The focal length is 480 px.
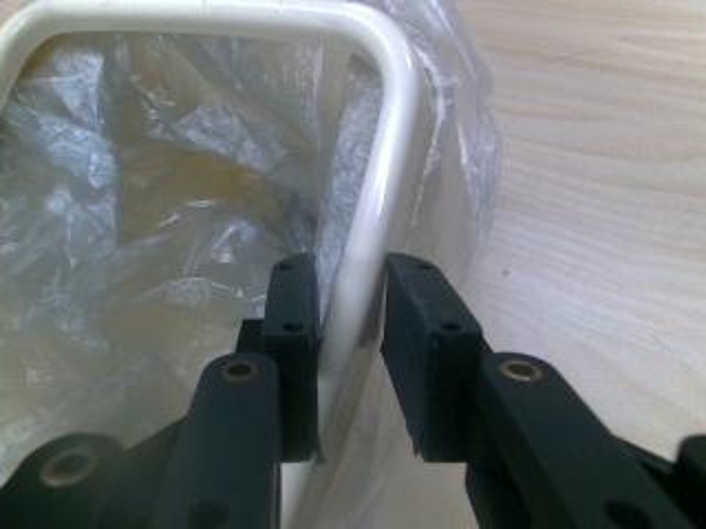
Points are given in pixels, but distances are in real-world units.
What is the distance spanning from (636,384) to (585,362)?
22mm

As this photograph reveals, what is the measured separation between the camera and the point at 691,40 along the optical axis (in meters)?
0.27

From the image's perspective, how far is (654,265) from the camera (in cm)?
24.2

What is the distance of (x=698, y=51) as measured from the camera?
0.867 ft

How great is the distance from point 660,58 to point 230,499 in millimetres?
310

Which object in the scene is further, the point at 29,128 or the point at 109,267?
the point at 109,267

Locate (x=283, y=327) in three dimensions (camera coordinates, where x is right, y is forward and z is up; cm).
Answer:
(-1.2, 7.9, -1.0)

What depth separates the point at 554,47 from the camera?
283mm

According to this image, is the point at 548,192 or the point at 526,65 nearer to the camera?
the point at 548,192

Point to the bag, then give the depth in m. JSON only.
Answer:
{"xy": [115, 245], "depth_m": 0.190}

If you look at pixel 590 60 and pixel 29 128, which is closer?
pixel 29 128

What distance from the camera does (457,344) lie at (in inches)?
2.93

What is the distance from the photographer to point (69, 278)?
18.2cm

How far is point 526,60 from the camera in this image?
285 mm

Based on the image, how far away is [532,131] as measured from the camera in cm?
27.3

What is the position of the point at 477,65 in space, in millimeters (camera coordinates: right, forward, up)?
(72, 286, 116)

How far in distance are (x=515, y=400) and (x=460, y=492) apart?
7.56 inches
